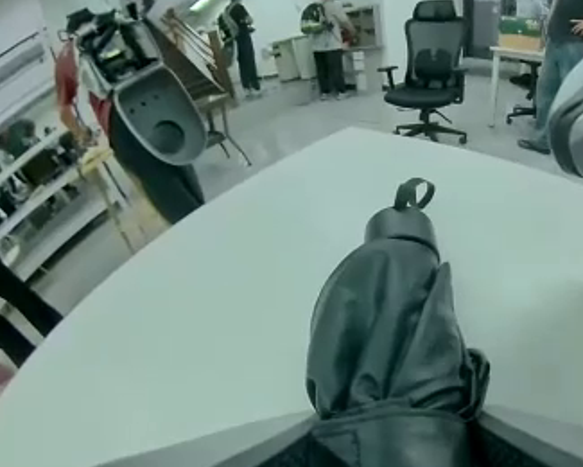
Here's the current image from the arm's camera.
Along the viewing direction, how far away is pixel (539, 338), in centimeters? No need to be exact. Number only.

9

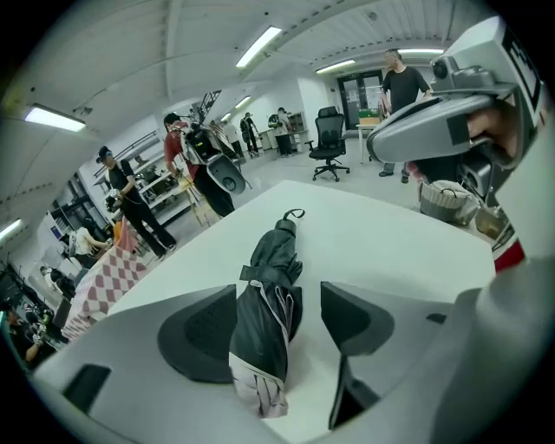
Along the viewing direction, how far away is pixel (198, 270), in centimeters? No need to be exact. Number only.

25

